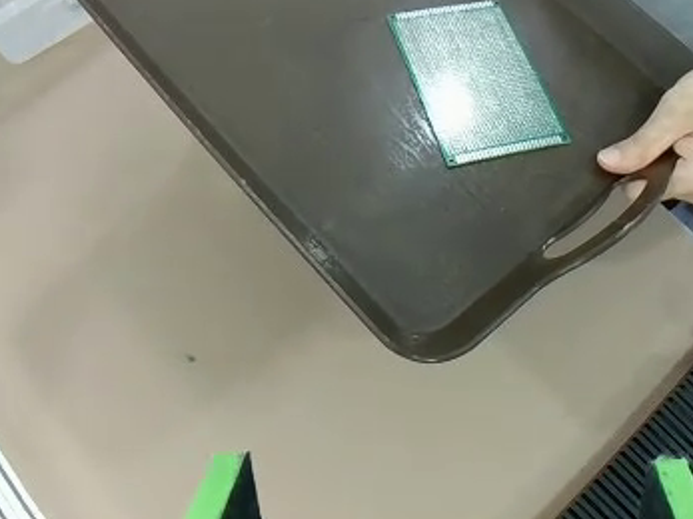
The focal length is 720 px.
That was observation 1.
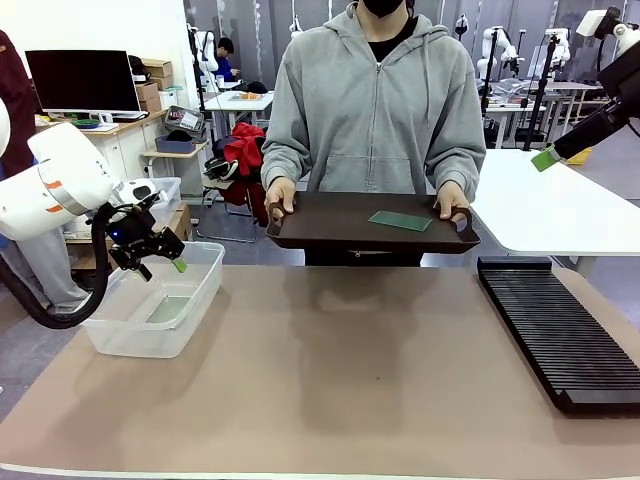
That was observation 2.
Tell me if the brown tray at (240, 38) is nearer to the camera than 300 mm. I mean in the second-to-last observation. no
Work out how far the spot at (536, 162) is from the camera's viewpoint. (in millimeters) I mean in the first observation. 453
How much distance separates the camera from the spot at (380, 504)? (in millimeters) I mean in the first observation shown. 537
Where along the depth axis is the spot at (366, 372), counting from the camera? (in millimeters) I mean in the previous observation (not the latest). 578
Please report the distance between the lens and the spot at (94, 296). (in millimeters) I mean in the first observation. 613
